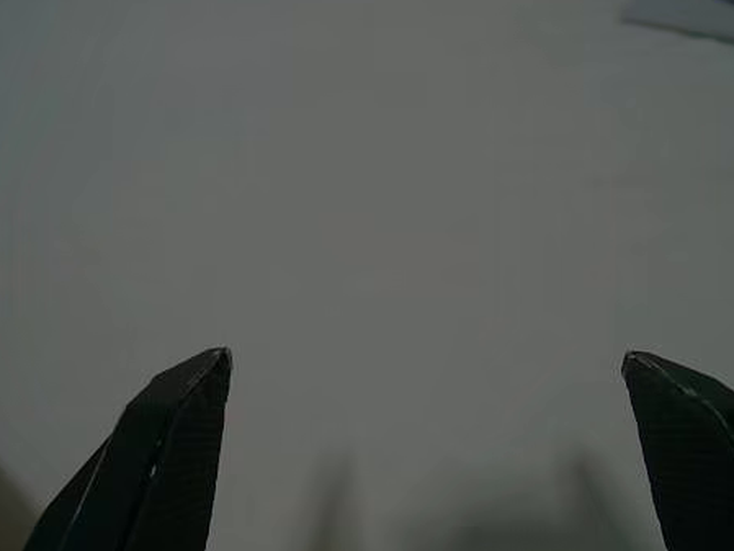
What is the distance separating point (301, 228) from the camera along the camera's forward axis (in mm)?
302

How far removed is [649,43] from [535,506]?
24.0cm

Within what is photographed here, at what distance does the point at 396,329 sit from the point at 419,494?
65 mm

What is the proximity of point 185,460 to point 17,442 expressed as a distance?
21.6 cm

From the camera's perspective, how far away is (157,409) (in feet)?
0.277

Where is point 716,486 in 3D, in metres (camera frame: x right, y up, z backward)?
(0.043, -0.026, -0.081)

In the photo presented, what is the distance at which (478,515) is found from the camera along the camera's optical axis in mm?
202

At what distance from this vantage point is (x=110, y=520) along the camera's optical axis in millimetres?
68

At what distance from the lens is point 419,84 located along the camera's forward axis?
0.350m

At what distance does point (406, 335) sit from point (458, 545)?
3.10 inches

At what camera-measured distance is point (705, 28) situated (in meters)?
0.320

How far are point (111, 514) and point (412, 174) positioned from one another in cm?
25.3

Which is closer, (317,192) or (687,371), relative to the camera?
(687,371)

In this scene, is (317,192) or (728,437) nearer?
(728,437)

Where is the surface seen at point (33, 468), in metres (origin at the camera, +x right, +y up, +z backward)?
(-0.127, -0.073, -0.252)

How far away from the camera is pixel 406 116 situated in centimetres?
33.6

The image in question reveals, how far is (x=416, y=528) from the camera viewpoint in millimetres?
205

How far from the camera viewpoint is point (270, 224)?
1.012 ft

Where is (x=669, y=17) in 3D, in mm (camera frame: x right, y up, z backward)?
(152, 130, -333)
